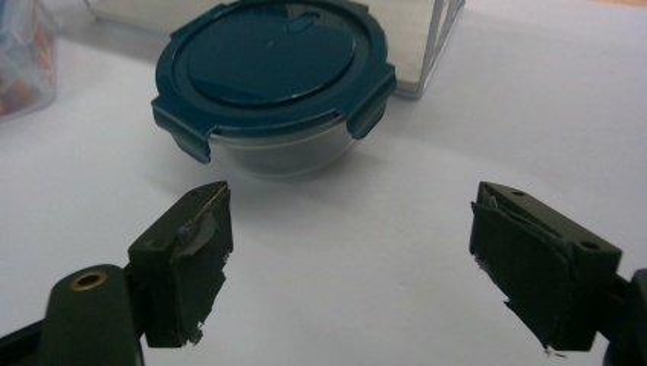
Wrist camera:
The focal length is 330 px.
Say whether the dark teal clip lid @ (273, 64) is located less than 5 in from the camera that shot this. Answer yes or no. no
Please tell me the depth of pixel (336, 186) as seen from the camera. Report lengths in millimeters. about 229 mm
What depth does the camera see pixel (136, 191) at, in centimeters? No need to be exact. about 24 cm
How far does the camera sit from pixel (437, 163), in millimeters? about 234 mm
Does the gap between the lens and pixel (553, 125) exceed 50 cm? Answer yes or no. no
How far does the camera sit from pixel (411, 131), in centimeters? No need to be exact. about 25 cm
